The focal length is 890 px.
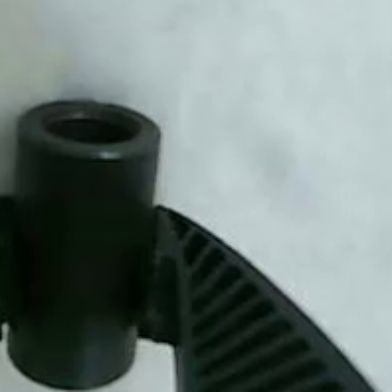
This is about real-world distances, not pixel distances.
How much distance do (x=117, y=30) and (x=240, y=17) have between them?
0.020m

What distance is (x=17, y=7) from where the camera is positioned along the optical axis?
0.136m

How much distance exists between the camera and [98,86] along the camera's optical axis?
0.144 meters

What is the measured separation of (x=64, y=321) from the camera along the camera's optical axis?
0.135 m

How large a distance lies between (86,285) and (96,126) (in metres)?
0.024

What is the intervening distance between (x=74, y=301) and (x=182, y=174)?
33 millimetres

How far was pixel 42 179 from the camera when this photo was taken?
0.407 feet

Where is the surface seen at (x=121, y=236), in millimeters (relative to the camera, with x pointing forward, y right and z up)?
(129, -11, -6)

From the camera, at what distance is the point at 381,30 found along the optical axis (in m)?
0.146

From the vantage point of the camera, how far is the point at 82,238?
12.7 cm

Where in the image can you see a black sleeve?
(86,192)

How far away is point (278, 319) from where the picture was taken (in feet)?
0.365

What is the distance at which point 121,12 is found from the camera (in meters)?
0.138

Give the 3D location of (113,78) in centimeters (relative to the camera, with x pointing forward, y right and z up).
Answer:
(14.4, -1.3, 1.9)
